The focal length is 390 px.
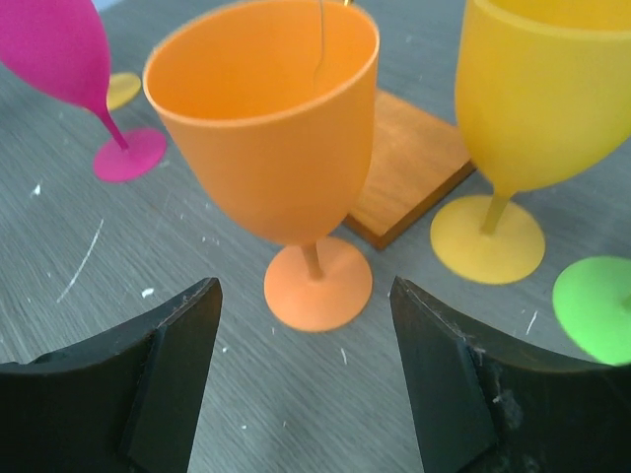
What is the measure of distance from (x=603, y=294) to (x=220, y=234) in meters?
0.261

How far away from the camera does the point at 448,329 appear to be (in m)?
0.092

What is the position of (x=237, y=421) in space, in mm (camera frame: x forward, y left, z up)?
(222, 42, -104)

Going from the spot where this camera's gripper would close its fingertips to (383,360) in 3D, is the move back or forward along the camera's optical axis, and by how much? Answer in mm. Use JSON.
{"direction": "forward", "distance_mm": 81}

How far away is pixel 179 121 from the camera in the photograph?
0.119 metres

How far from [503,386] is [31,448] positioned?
0.073 meters

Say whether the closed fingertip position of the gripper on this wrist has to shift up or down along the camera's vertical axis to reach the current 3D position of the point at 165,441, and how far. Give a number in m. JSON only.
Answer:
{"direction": "down", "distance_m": 0.032}

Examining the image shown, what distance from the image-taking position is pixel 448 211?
0.284 meters

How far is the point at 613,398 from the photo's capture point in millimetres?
44

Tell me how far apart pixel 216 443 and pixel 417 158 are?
0.772 ft

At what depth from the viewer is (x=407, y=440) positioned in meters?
0.204

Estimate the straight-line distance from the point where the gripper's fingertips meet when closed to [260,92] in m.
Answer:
0.096

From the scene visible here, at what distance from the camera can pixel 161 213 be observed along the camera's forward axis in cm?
32.8

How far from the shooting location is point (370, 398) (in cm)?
21.9

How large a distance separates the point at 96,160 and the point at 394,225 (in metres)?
0.303

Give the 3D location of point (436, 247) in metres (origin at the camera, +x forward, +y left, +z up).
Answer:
(0.268, -0.087, -0.005)

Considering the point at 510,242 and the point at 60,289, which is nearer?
the point at 510,242

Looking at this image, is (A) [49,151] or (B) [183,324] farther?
(A) [49,151]

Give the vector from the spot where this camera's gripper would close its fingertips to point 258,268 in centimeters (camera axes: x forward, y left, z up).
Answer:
(13.2, 3.5, -0.2)

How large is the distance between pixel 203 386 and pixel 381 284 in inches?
6.17

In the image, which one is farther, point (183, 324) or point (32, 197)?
point (32, 197)

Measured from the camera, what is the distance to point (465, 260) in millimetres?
258

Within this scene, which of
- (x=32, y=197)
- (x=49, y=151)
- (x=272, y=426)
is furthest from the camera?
(x=49, y=151)

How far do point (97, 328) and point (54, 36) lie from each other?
20.1cm

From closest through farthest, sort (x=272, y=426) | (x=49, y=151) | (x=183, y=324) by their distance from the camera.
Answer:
(x=183, y=324) < (x=272, y=426) < (x=49, y=151)

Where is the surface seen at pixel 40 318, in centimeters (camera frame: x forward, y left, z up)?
(28.3, 19.9, -5.8)

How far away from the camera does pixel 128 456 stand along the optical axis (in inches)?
3.04
